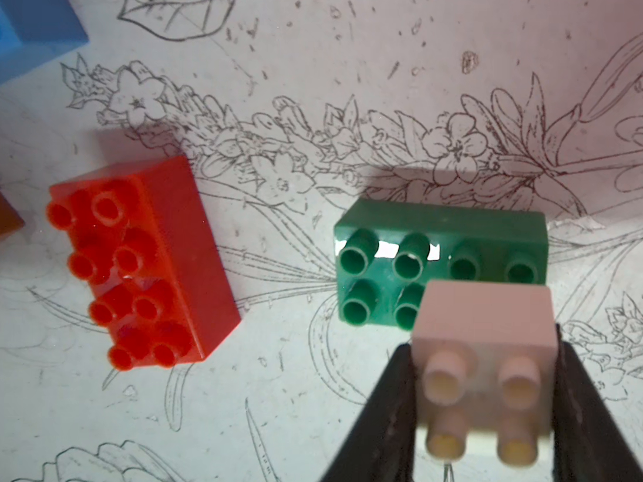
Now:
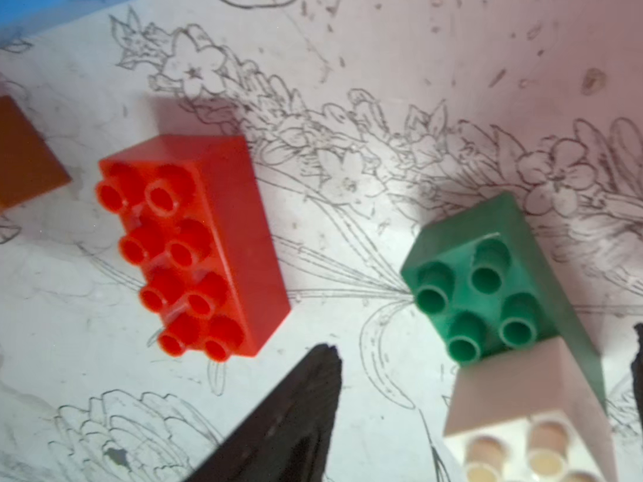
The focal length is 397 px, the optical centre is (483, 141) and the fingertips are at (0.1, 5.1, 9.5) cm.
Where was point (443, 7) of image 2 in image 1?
[341, 18]
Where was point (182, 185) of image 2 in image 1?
[127, 195]
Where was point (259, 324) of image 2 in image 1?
[207, 330]
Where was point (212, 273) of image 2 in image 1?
[159, 281]
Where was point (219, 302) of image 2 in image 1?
[165, 307]
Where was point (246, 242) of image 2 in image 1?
[192, 250]
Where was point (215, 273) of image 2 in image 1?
[162, 280]
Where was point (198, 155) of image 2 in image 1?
[142, 169]
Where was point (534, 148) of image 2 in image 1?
[433, 125]
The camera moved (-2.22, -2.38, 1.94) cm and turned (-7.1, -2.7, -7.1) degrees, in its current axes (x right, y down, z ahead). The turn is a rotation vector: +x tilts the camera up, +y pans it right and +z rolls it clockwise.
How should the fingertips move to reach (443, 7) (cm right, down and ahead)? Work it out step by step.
In image 1: (341, 18)
Lens distortion: small
Without the rotation = (341, 18) rotated by (7.1, 2.7, 7.1) degrees = (375, -52)
Disparity in x = 375 - 443 = -68 px
Pixels from centre = 375 - 483 = -108 px
Depth = (focal length × move right - pixels from centre × move ahead) / disparity = (397 × (-2.22) - (-108) × 1.94) / (-68) = (-881.34 - (-209.52)) / (-68) = -671.82 / (-68) = 9.9 cm
Right of the camera ≈ -1.0 cm
Down from the camera ≈ -3.1 cm
Offset = (right, down, depth) - fingertips = (-1.0, -3.1, 9.9) - (0.1, 5.1, 9.5) = (-1.1, -8.2, 0.4) cm
Between the fingers? no
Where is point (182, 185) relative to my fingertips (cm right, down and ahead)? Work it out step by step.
In image 1: (127, 195)
Lens distortion: small
Without the rotation = (127, 195) rotated by (7.1, 2.7, 7.1) degrees = (159, 103)
Disparity in y = 103 - 185 = -82 px
Pixels from centre = 103 - 141 = -38 px
Depth = (focal length × move down - pixels from centre × move ahead) / disparity = (397 × (-2.38) - (-38) × 1.94) / (-82) = (-944.86 - (-73.72)) / (-82) = -871.14 / (-82) = 10.6 cm
Right of the camera = (x - centre x) × depth / focal length = (182 - 483) × 10.6 / 397 = -8.0 cm
Down from the camera = (y - centre y) × depth / focal length = (185 - 141) × 10.6 / 397 = 1.2 cm
Offset = (right, down, depth) - fingertips = (-8.0, 1.2, 10.6) - (0.1, 5.1, 9.5) = (-8.1, -3.9, 1.1) cm
Between the fingers? no
